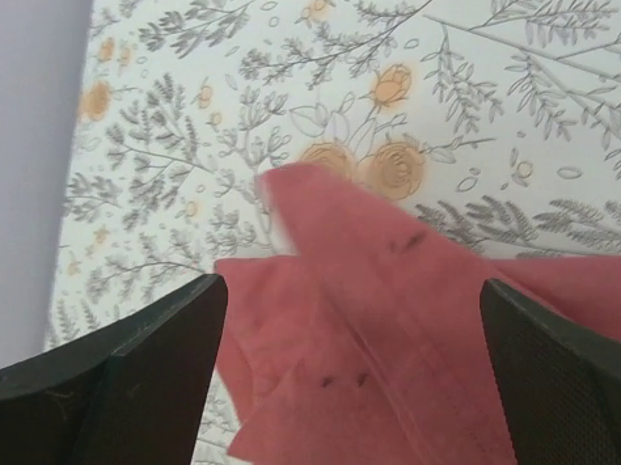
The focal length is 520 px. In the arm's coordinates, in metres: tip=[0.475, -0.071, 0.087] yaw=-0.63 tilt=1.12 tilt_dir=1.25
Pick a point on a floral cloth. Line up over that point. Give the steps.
Floral cloth: at (549, 77)
Spot straight below the gripper: (428, 292)
Error right in the image ≈ 0.046 m
Error up in the image ≈ 0.081 m
Image right, in the arm's axes = (cos(yaw), sin(yaw)) = (cos(-0.63), sin(-0.63)) = (0.808, -0.589)
Image up, in the arm's axes = (-sin(yaw), cos(yaw)) = (0.589, 0.808)
Move = error right * image right + error up * image up = 0.046 * (0.808, -0.589) + 0.081 * (0.589, 0.808) = (0.085, 0.038) m
New position = tip + move = (0.475, -0.071) + (0.085, 0.038) = (0.560, -0.033) m
Distance to move = sqrt(0.085^2 + 0.038^2) = 0.093 m
Lined up to begin with (within 0.02 m)? 0.093 >= 0.02, so no
